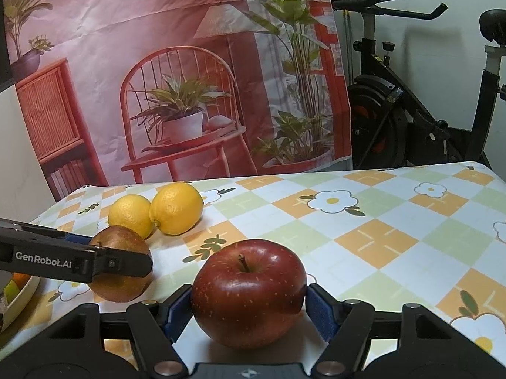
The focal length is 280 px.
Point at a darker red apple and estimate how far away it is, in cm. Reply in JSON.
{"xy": [249, 292], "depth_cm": 11.4}
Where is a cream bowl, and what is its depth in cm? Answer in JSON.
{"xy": [20, 303], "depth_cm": 20.9}
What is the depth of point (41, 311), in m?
0.22
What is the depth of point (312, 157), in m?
1.15
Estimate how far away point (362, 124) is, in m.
1.17
